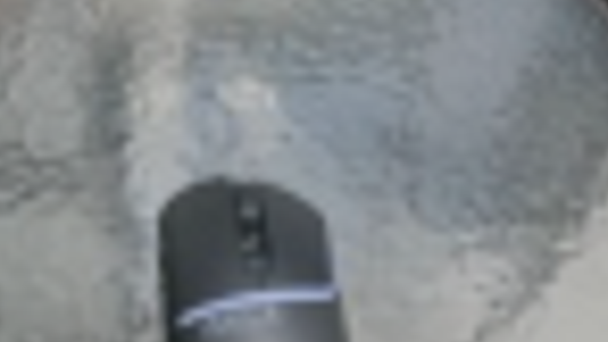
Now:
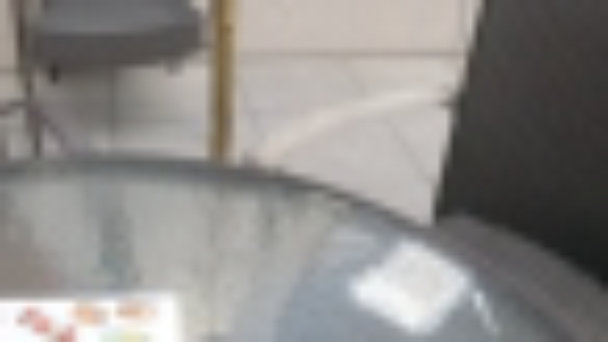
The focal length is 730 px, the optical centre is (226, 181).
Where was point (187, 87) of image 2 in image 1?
out of view
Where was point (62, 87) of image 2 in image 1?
out of view
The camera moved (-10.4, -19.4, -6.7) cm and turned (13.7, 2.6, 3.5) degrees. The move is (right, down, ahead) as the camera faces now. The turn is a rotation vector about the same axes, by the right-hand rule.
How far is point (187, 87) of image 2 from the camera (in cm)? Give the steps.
Match in image 1: out of view, so can't triangulate
Estimated depth ≈ 266.0 cm
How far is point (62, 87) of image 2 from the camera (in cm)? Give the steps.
Match in image 1: out of view, so can't triangulate
Estimated depth ≈ 263.7 cm
